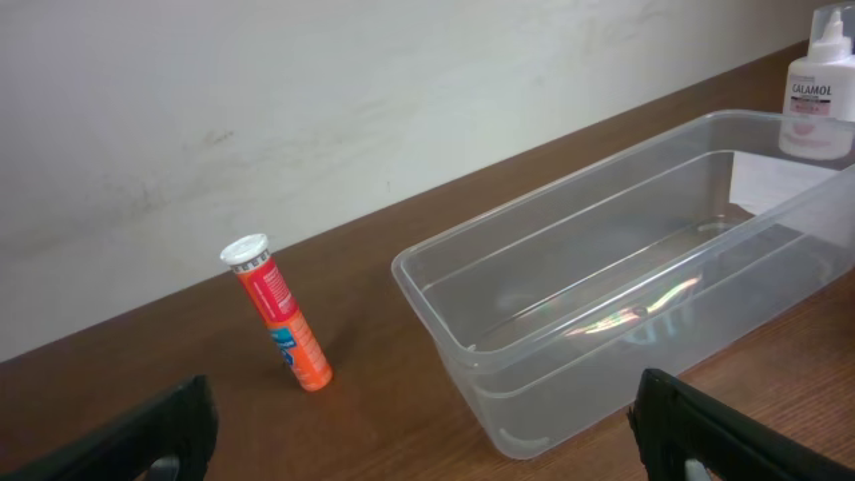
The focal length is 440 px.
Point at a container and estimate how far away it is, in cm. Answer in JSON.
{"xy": [595, 285], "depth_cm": 36.9}
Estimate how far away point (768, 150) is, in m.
0.340
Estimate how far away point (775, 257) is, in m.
0.267
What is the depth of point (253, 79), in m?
0.519
